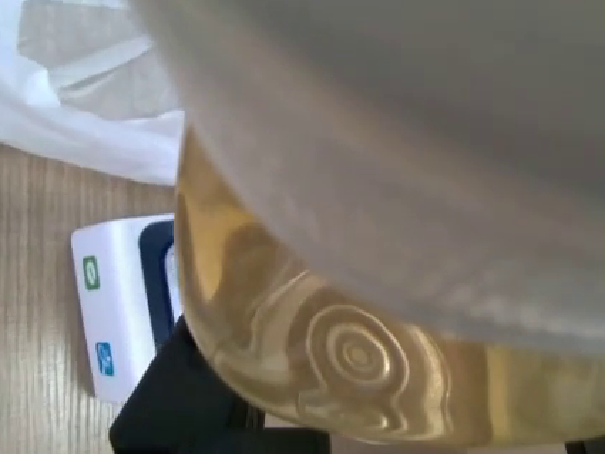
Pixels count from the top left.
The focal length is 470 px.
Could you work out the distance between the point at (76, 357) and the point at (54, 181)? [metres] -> 0.099 metres or so.
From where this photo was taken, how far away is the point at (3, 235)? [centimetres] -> Approximately 25.7 centimetres.
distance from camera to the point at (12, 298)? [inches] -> It's roughly 10.1 inches from the lens.
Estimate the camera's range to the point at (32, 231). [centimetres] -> Its depth is about 26.6 centimetres.
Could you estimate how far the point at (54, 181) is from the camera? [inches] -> 10.9 inches or so.
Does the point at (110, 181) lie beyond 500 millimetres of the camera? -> No
